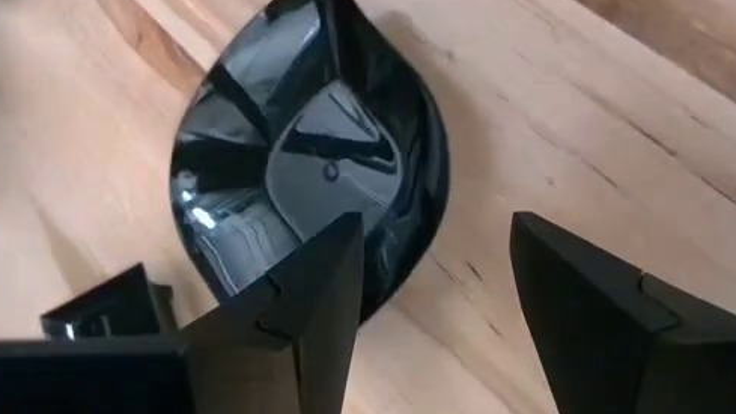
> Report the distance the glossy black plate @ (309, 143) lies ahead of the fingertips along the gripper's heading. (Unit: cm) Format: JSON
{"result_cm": 2.5}
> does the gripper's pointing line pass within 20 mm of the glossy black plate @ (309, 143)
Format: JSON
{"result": false}
